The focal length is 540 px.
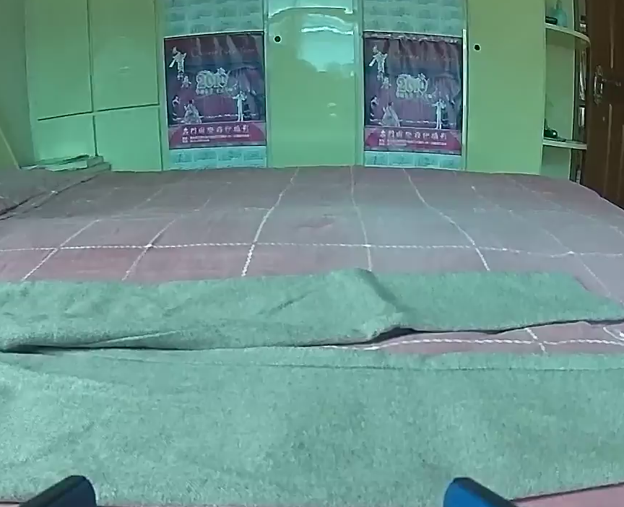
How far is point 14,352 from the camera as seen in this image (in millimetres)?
437

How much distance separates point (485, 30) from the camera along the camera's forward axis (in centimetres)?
194.5

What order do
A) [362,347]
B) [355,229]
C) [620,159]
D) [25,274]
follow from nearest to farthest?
[362,347] → [25,274] → [355,229] → [620,159]

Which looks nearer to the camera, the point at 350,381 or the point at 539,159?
the point at 350,381

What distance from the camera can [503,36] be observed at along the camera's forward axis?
6.391ft

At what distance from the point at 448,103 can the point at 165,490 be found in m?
2.01

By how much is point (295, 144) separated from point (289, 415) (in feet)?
5.99

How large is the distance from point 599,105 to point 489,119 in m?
0.84

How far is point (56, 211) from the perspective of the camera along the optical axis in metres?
1.10

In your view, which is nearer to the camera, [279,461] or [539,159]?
[279,461]

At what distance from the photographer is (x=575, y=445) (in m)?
0.29

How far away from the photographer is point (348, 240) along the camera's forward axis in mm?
777

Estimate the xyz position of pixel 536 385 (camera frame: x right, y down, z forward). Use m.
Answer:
(0.167, 0.091, 0.368)

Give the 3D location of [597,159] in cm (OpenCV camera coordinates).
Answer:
(143.5, -52.9, 246.0)

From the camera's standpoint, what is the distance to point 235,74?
2.01m

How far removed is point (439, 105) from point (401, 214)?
4.132ft

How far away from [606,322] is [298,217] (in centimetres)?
52.4

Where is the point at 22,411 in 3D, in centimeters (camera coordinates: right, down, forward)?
(-21.2, 10.9, 34.4)

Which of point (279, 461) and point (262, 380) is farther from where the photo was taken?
point (262, 380)

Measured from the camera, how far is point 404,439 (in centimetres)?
31.5

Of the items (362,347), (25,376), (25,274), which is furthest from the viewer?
(25,274)

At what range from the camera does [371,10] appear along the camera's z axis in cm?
193.5

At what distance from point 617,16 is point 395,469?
2848 mm
